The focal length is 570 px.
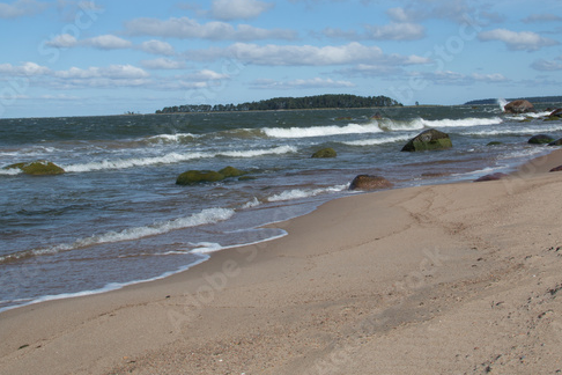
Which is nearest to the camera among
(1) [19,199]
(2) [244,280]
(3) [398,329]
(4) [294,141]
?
(3) [398,329]

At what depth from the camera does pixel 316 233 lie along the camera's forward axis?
9.97m

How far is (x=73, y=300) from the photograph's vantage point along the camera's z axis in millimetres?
6837

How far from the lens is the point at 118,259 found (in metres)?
8.97

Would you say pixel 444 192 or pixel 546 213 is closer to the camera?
pixel 546 213

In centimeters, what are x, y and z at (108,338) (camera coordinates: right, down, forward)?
(-153, 131, 529)

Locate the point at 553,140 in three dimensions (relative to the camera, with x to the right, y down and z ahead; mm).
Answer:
(12389, -2175, 25564)

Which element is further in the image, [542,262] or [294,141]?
[294,141]

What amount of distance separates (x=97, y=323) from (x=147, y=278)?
2045 mm

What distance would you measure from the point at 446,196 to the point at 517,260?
231 inches

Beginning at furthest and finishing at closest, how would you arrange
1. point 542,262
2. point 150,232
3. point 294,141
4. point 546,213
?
1. point 294,141
2. point 150,232
3. point 546,213
4. point 542,262

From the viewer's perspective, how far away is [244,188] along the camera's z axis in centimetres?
1679

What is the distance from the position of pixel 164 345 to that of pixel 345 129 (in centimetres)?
4518

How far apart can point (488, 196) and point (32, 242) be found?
28.1 feet

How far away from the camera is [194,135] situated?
42.1 m

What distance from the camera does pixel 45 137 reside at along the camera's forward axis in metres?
44.2

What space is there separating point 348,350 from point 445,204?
7.35 m

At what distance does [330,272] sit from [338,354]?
107 inches

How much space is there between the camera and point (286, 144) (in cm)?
3444

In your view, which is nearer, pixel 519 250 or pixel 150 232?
pixel 519 250

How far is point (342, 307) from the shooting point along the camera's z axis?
5.36 m

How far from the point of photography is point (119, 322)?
18.6 ft

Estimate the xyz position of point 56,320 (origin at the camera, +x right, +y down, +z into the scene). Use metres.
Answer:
(-2.28, 1.32, 6.05)
